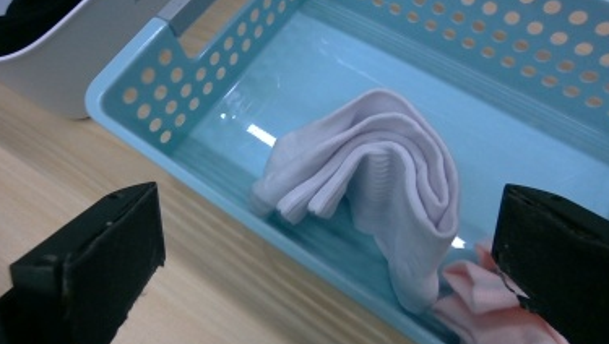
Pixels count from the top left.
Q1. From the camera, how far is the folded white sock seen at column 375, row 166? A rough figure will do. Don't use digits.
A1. Seventeen centimetres

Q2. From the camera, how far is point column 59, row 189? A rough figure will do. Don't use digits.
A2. Twenty-four centimetres

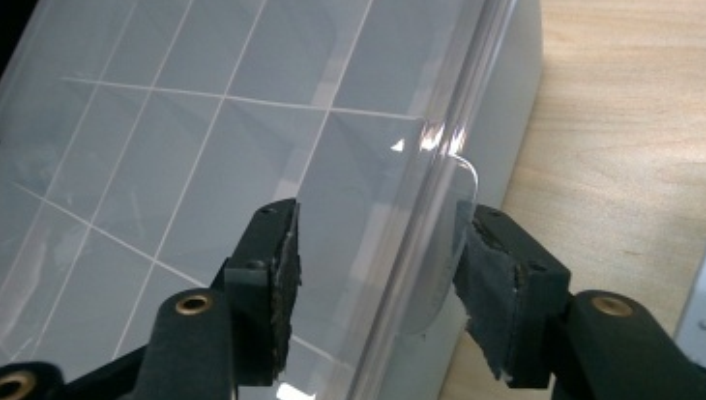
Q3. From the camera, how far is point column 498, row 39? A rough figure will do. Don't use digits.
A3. Ten centimetres

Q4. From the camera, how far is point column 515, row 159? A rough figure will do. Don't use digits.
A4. Seventeen centimetres

